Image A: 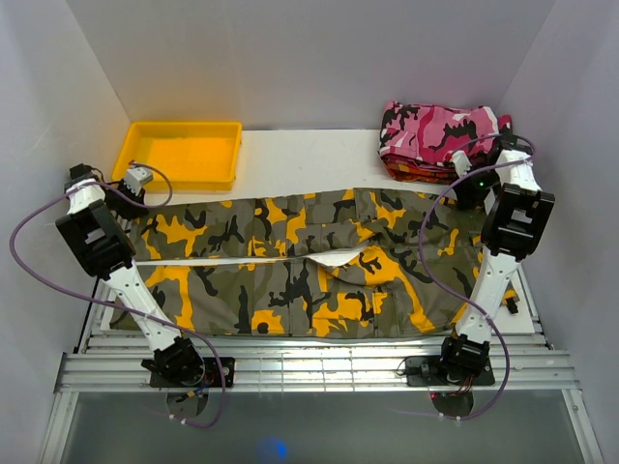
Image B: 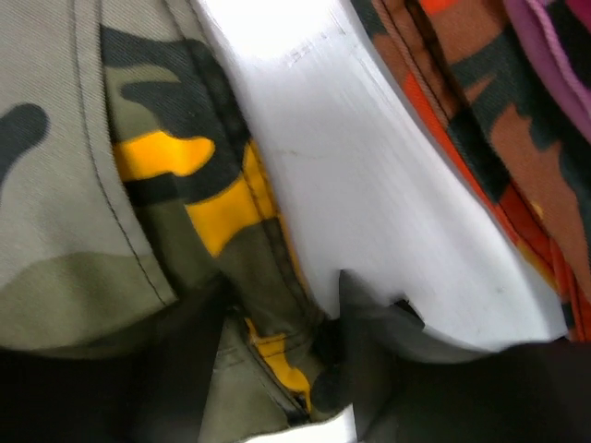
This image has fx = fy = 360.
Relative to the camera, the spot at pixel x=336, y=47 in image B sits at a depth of 4.5 inches.
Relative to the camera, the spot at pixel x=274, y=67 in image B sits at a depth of 4.6 inches.
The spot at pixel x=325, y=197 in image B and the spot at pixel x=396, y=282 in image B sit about 1.9 inches from each other.
